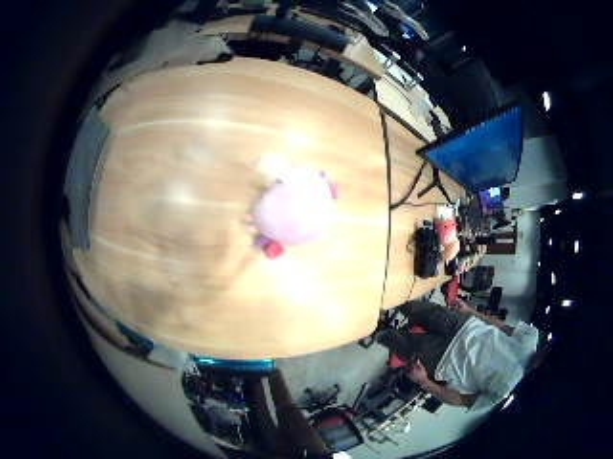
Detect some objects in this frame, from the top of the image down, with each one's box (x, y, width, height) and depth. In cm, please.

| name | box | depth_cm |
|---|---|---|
| pink plush toy | [253, 168, 84, 90] | 18.1 |
| black electronic device | [414, 226, 27, 51] | 42.5 |

